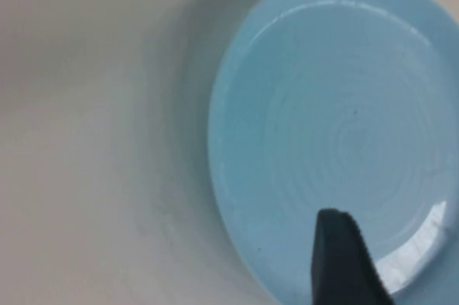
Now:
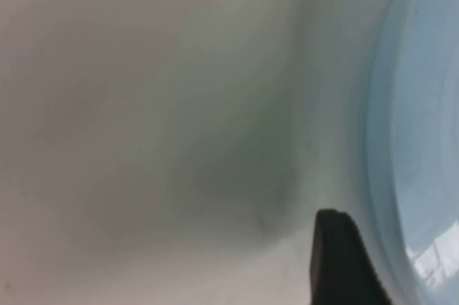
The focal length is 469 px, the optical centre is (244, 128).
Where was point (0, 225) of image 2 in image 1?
out of view
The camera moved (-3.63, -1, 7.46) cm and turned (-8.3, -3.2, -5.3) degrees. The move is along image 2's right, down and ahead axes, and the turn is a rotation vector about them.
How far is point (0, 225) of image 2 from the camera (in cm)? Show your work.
In image 1: out of view, so can't triangulate
Estimated depth ~ 10.6 cm
